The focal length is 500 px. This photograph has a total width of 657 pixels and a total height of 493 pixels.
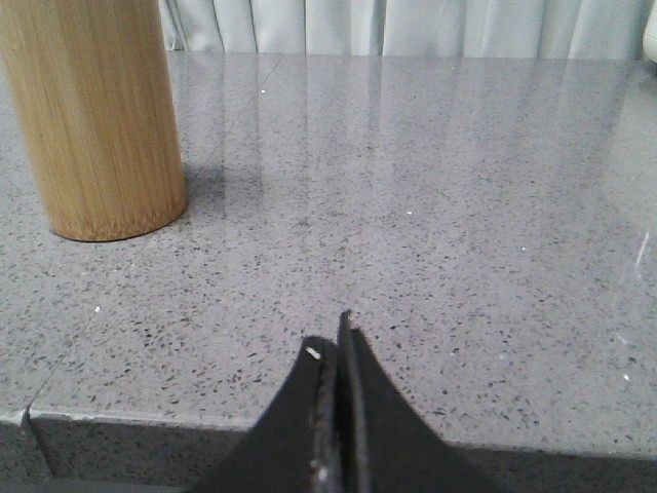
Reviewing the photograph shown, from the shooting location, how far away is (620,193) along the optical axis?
1.112 ft

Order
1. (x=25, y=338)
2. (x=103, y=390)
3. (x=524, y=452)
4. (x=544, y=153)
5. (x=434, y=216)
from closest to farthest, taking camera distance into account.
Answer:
1. (x=524, y=452)
2. (x=103, y=390)
3. (x=25, y=338)
4. (x=434, y=216)
5. (x=544, y=153)

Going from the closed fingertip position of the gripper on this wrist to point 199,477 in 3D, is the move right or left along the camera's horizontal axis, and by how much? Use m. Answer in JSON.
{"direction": "left", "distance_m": 0.050}

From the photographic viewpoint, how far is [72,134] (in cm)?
25.0

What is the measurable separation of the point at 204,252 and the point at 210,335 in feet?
0.22

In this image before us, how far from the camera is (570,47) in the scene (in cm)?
70.0

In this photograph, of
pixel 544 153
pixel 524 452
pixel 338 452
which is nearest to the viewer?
pixel 338 452

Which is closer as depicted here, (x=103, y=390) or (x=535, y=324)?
(x=103, y=390)

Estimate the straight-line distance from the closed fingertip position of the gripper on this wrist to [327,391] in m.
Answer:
0.03

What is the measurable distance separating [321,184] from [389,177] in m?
0.05

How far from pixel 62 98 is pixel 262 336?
147 mm

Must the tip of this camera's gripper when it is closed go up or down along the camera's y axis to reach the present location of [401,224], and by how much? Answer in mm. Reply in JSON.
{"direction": "up", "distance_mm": 38}

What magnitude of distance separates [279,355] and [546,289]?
5.29 inches

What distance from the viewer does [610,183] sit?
0.35 metres

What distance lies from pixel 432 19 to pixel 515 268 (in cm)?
53.4

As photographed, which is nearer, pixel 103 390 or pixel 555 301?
pixel 103 390

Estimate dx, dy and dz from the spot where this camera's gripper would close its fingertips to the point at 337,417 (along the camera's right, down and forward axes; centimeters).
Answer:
(-0.1, 0.3, -1.8)

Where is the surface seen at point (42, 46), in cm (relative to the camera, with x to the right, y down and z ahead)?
(-12.7, -8.5, 23.0)

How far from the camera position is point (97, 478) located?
19.2cm

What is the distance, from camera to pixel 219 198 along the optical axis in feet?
1.08

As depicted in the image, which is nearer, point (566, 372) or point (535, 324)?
point (566, 372)

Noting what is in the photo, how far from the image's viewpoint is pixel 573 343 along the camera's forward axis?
0.21m

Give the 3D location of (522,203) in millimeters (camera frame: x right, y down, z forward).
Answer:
(127, -20, 327)

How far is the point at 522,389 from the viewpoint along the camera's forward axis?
0.632 feet

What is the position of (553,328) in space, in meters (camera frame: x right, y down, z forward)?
(0.100, 0.041, 0.223)

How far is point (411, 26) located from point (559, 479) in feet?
2.11

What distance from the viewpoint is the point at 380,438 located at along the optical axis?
7.3cm
